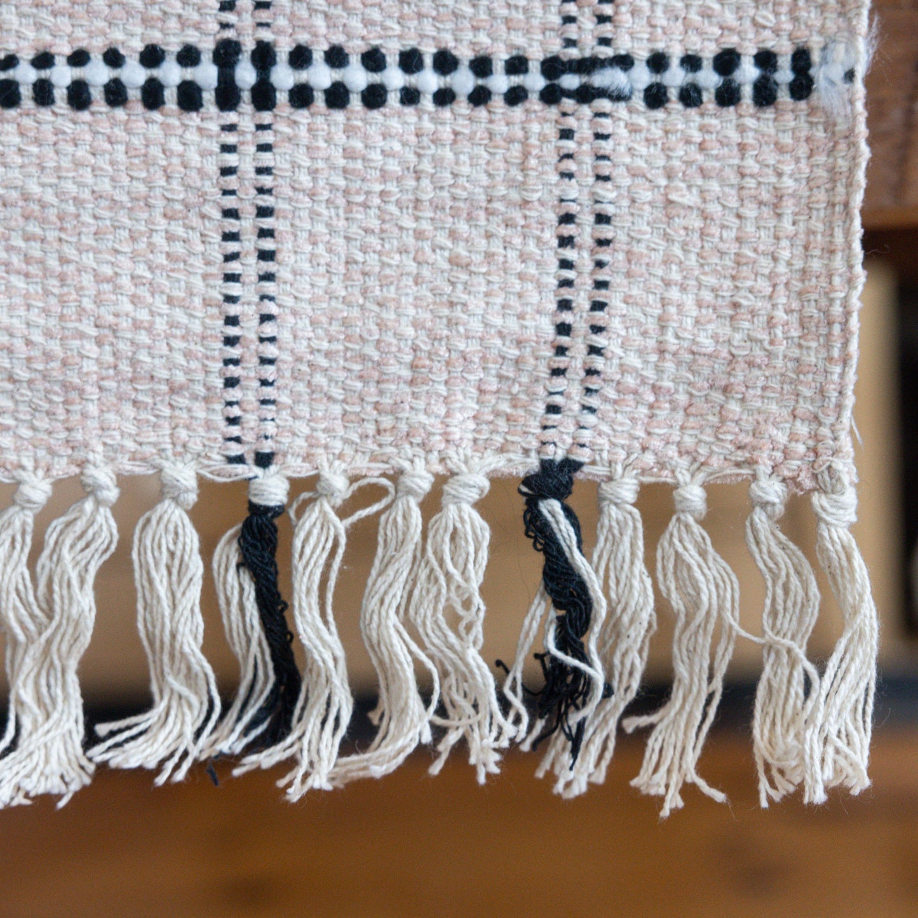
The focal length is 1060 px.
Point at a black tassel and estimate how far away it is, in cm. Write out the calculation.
Position in the image: (563, 600)
Endpoints: (547, 459), (572, 765)
Size in pixels = sqrt((572 - 547)^2 + (765 - 459)^2) = 307 px
True size ≈ 6.7 cm
Depth = focal length * true size / size in pixels = 1060 * 6.7 / 307 = 23.1 cm
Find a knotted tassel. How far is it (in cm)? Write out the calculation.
Position in the image: (692, 652)
Endpoints: (664, 817), (703, 489)
Size in pixels = sqrt((703 - 664)^2 + (817 - 489)^2) = 330 px
True size ≈ 7.4 cm
Depth = focal length * true size / size in pixels = 1060 * 7.4 / 330 = 23.8 cm
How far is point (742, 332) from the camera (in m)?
0.229
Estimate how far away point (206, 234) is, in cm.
23.0
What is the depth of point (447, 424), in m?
0.231
